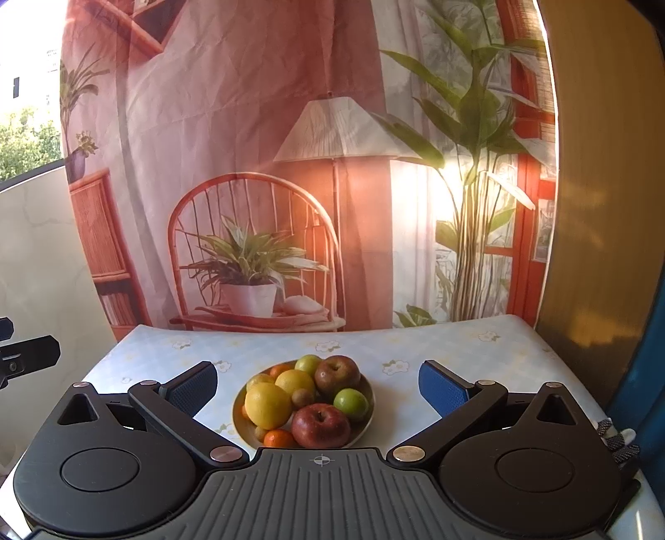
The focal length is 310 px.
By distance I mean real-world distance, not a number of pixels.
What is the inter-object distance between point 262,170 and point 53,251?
0.82 m

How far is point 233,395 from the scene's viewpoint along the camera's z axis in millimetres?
459

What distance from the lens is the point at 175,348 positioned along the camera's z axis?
0.59 metres

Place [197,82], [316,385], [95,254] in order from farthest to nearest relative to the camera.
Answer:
[95,254] > [197,82] > [316,385]

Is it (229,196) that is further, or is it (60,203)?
(60,203)

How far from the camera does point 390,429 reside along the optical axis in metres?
0.37

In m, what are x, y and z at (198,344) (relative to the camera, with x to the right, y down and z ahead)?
(-0.248, 0.111, 0.604)

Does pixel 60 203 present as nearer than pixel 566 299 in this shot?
No

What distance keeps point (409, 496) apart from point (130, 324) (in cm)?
94.3

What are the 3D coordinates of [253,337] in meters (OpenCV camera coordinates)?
(-0.131, 0.095, 0.617)

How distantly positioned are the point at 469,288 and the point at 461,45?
529 millimetres

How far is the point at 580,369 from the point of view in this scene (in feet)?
1.87

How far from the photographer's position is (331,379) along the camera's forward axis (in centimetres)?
39.9

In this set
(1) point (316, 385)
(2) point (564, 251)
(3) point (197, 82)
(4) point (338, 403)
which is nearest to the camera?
(4) point (338, 403)

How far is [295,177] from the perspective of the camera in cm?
57.8

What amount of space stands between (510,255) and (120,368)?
34.24 inches

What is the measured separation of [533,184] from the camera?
1.697ft

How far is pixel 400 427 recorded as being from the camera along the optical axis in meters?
0.37

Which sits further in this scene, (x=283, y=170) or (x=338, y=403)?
(x=283, y=170)

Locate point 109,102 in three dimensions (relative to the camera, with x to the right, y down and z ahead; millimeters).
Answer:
(-506, -455, 520)

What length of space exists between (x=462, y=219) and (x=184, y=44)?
2.315 ft

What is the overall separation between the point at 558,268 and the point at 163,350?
2.963 feet

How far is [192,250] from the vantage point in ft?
2.22
